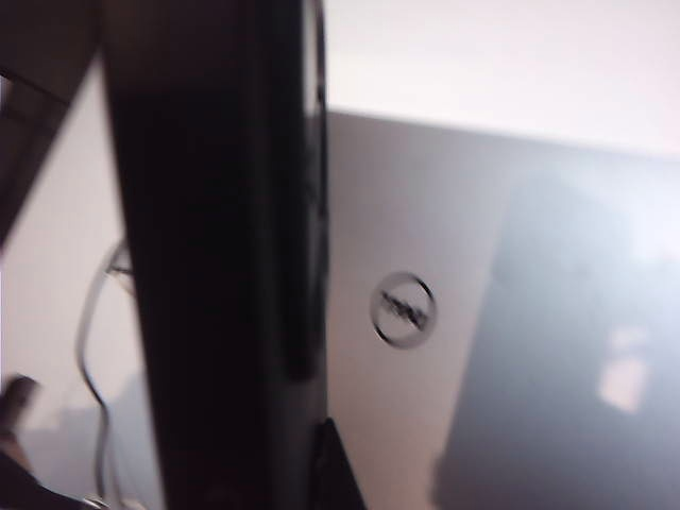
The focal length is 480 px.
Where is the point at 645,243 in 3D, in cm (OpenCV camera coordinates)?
(13.2, -0.4, 21.3)

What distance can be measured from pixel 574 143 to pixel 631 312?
0.088 metres

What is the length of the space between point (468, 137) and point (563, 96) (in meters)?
0.058

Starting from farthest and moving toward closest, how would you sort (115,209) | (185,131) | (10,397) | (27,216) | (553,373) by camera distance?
(27,216), (115,209), (10,397), (553,373), (185,131)

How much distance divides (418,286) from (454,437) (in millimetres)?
81

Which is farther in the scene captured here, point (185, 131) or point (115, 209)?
point (115, 209)

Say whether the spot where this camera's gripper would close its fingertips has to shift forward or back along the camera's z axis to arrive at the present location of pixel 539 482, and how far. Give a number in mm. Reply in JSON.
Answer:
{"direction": "forward", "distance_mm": 114}

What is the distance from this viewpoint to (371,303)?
289mm

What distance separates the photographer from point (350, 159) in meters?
0.333

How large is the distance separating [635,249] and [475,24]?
19.6cm

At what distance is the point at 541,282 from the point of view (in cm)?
23.4

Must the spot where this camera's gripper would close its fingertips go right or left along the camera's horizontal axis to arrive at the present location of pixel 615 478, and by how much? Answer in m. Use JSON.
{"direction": "right", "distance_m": 0.117}

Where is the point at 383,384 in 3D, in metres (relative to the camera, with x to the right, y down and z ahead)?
(0.021, 0.073, 0.269)

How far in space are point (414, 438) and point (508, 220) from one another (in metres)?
0.123

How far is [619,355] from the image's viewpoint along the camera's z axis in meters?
0.207

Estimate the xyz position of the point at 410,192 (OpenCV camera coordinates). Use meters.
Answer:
(0.039, -0.037, 0.295)

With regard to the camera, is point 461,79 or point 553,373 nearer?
point 553,373

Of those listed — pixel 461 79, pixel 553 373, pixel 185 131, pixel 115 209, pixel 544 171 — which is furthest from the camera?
pixel 115 209

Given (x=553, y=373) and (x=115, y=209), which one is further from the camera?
(x=115, y=209)

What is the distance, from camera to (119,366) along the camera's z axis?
1.497 feet

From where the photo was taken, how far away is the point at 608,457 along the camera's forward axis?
7.80 inches

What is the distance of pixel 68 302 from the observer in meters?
0.554

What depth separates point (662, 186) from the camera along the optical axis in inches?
8.50

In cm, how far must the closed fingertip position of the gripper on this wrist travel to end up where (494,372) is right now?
16.2

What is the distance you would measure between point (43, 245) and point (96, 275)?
0.173 metres

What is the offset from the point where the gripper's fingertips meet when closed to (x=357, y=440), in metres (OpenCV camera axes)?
(0.015, 0.066, 0.172)

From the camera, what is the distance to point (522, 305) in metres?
0.237
